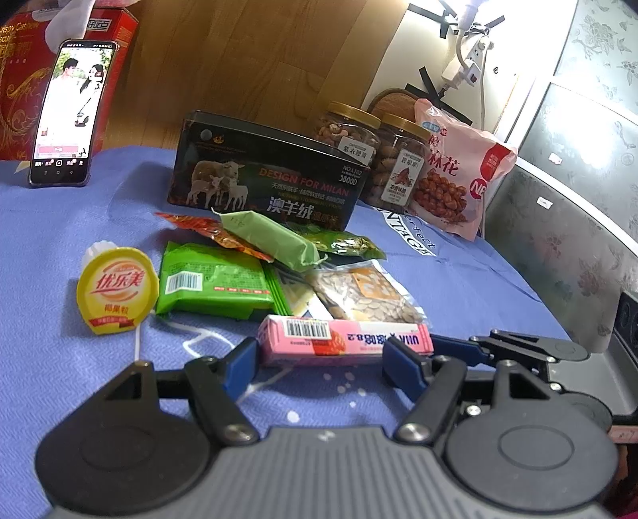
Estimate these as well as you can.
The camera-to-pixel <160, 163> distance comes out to 12in.
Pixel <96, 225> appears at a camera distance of 7in.
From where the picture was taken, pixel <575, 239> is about 19in away.
